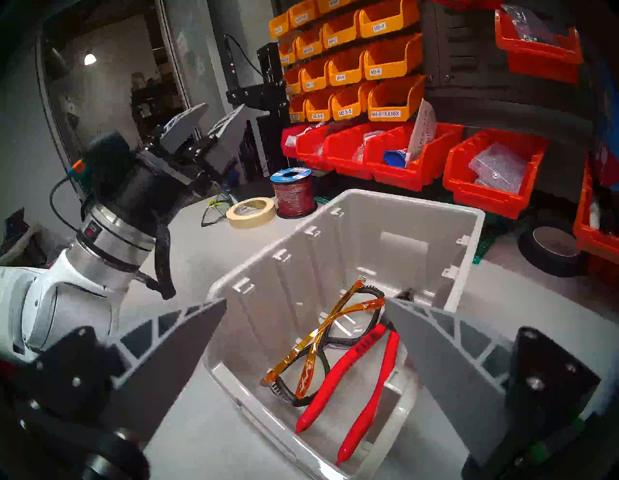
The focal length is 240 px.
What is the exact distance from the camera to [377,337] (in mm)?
224

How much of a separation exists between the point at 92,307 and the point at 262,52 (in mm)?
654

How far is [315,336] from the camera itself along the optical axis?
0.229 metres

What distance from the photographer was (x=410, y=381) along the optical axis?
0.354 feet

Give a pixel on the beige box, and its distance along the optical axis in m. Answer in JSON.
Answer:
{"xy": [396, 214], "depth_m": 0.252}

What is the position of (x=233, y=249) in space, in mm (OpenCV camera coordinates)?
(-139, 22, 455)

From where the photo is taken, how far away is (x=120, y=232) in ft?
0.663

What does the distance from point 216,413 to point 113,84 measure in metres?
5.713

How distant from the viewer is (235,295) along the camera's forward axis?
0.601 feet

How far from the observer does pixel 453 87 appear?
1.208 feet

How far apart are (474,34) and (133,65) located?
5.663 metres

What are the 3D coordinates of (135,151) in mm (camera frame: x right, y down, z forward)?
(-164, -83, 207)

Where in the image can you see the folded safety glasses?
(320, 338)

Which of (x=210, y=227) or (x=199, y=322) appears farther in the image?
(x=210, y=227)

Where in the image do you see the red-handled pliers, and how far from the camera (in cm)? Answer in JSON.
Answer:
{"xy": [336, 374], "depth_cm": 18.5}

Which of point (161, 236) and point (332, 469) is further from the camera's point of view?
point (161, 236)

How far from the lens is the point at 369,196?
0.869 feet

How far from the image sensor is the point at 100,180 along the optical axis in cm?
19.0

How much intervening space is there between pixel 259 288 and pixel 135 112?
466.9cm

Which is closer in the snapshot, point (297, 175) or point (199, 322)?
point (199, 322)
